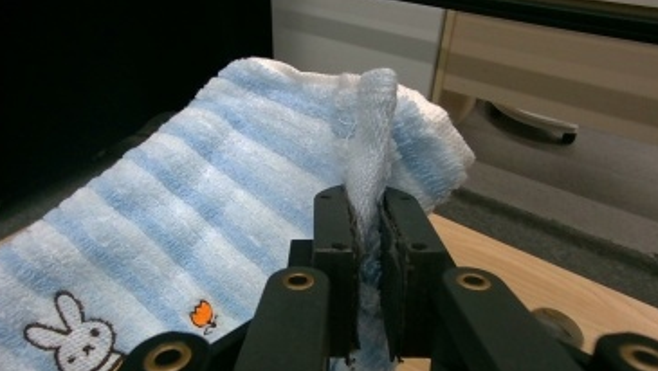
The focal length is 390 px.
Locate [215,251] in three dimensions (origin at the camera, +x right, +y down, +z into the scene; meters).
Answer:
(-0.037, 0.021, 0.127)

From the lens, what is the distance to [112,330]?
0.357 ft

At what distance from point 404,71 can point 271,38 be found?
0.575 metres

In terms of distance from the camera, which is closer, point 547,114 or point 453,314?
point 453,314

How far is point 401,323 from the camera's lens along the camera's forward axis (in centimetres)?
7.9

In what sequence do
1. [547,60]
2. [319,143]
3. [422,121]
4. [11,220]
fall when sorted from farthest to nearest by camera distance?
[11,220] → [547,60] → [319,143] → [422,121]

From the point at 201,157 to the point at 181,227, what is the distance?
33mm

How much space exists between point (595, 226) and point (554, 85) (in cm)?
49.4

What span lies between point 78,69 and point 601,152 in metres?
1.998

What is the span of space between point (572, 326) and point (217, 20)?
1606 millimetres

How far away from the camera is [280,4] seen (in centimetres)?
152.2

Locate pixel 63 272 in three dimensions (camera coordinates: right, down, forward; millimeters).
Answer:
(-78, 26, 113)

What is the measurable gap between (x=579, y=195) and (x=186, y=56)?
5.234 feet

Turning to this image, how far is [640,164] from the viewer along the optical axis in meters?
1.550

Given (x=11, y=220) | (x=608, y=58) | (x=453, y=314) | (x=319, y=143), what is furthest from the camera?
(x=11, y=220)

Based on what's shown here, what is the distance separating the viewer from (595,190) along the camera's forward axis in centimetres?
142.7

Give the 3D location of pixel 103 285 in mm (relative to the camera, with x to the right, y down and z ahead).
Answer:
(-67, 30, 116)

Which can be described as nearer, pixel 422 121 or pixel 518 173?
pixel 422 121

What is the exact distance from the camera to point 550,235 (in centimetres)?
127.9

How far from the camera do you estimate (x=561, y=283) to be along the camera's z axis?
40.4cm

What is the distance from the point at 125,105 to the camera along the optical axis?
1.487m

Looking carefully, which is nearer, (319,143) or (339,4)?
(319,143)

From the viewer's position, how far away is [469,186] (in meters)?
1.449
